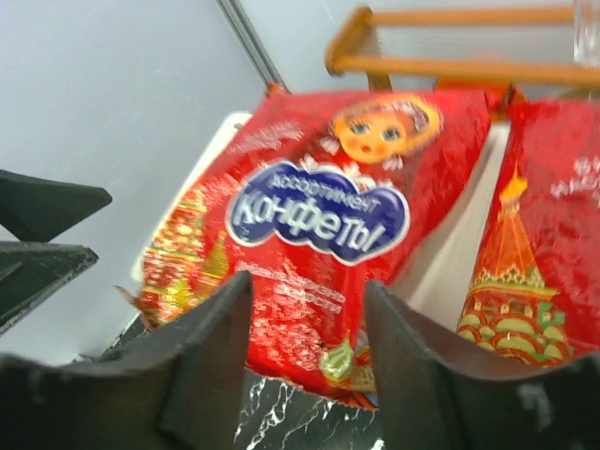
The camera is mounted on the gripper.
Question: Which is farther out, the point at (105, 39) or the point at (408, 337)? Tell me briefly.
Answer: Probably the point at (105, 39).

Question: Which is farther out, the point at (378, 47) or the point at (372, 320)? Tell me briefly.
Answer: Probably the point at (378, 47).

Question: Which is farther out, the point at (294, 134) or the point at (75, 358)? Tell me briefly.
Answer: Probably the point at (75, 358).

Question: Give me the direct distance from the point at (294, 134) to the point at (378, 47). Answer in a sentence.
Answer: The distance is about 325 mm.

